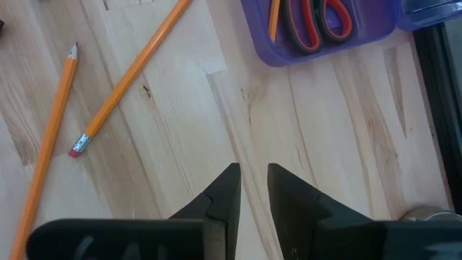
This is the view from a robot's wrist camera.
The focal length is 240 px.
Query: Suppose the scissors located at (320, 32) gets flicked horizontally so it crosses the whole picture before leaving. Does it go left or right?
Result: left
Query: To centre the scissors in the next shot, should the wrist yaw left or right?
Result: right
